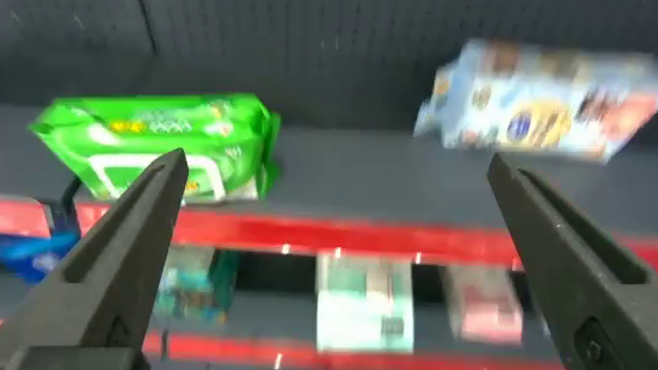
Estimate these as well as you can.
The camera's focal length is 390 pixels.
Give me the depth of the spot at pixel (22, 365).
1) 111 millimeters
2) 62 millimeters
2)
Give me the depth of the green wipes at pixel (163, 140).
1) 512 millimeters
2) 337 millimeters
2)
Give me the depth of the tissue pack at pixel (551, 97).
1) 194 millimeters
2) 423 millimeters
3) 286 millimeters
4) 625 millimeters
2)
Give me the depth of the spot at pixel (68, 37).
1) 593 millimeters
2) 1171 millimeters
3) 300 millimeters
1)
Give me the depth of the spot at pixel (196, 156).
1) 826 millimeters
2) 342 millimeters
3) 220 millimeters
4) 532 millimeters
2)
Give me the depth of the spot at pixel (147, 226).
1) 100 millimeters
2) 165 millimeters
1)
